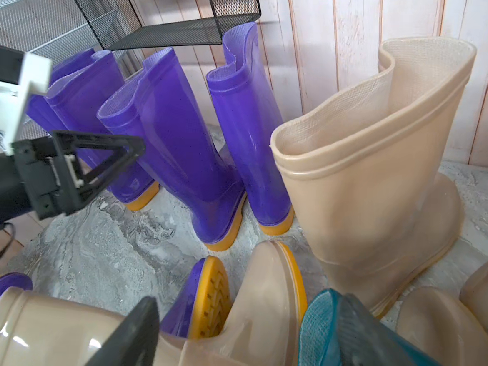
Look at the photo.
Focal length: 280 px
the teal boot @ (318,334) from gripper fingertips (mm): 97
